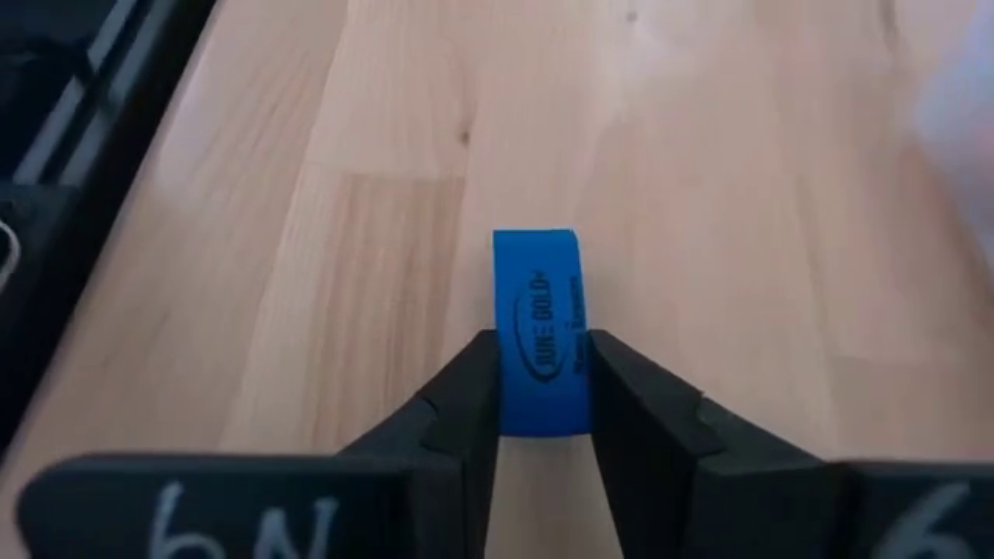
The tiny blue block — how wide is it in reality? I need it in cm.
Roughly 1.8 centimetres.
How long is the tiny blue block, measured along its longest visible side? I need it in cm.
Around 4.4 centimetres, longest side.
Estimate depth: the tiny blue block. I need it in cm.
Roughly 10.6 centimetres from the viewpoint.
